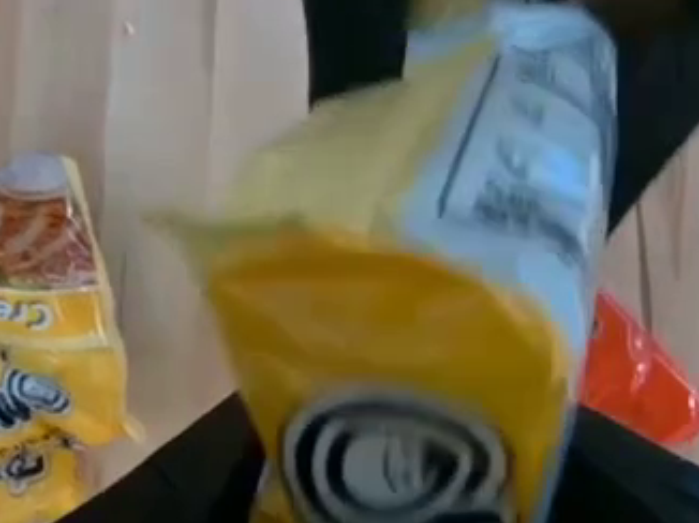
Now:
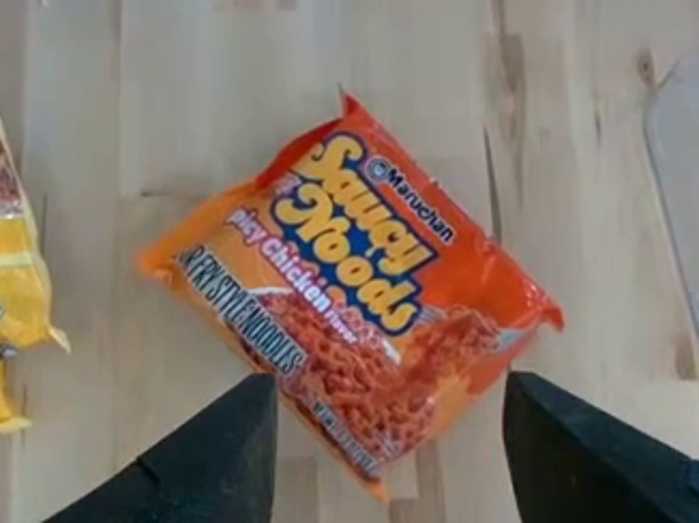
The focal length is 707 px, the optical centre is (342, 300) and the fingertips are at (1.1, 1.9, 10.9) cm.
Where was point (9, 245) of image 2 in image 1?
[82, 323]
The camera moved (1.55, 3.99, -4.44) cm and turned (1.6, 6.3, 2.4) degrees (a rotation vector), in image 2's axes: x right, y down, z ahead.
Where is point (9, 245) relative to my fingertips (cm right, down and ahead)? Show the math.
Match in image 1: (82, 323)
Lens distortion: small
Without the rotation = (82, 323) rotated by (-1.6, -6.3, -2.4) degrees = (-9, 358)
Shift in y = 358 - 245 = 113 px
Pixels from centre = 358 - 300 = 58 px
Depth = (focal length * move down - pixels from centre * move ahead) / shift = (707 * 3.99 - 58 * (-4.44)) / 113 = (2820.93 - (-257.52)) / 113 = 3078.45 / 113 = 27.2 cm
Right of the camera = (x - centre x) * depth / focal length = (9 - 342) * 27.2 / 707 = -12.8 cm
Down from the camera = (y - centre y) * depth / focal length = (245 - 300) * 27.2 / 707 = -2.1 cm
Offset = (right, down, depth) - fingertips = (-12.8, -2.1, 27.2) - (1.1, 1.9, 10.9) = (-13.9, -4.0, 16.3) cm
Would closing now pinch that exact spot? no
